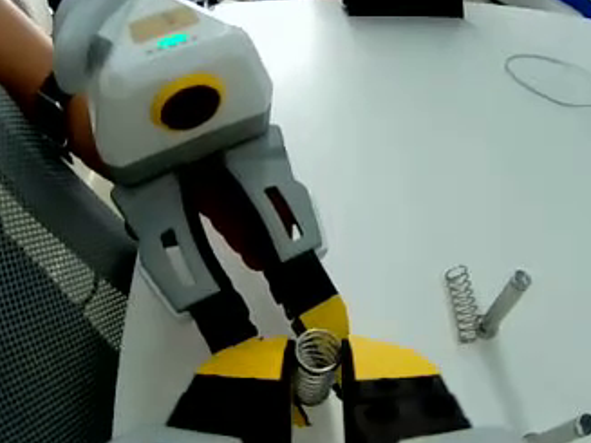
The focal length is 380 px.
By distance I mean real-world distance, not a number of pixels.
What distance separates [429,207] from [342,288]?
101 mm

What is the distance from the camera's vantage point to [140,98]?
115 millimetres

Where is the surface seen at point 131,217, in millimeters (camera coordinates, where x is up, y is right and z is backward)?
(0, -71, -153)

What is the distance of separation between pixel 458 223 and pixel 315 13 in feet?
1.614

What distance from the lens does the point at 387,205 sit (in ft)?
0.948

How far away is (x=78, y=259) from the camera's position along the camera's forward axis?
24.3 centimetres

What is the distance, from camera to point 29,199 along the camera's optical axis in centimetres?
20.5

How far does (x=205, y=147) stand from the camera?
15.8 cm

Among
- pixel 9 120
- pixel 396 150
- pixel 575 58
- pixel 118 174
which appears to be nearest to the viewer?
pixel 118 174

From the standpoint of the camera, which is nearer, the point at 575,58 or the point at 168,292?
the point at 168,292

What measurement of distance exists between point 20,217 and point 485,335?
0.993ft

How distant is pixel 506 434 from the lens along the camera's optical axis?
53 mm

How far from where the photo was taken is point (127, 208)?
0.506ft

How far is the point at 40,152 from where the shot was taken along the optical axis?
205 millimetres

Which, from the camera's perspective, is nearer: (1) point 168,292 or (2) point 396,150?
(1) point 168,292

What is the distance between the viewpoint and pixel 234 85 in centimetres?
13.1

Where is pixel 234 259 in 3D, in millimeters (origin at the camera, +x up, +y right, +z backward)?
(-27, -43, -263)

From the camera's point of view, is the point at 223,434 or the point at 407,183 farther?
the point at 407,183

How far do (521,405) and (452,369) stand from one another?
0.051 m

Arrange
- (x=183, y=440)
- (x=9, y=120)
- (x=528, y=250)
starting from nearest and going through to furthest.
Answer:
(x=183, y=440) → (x=9, y=120) → (x=528, y=250)

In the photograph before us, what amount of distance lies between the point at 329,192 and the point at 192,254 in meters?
0.168

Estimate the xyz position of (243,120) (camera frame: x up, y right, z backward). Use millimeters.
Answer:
(41, -22, -152)

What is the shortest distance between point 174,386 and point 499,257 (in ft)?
0.765
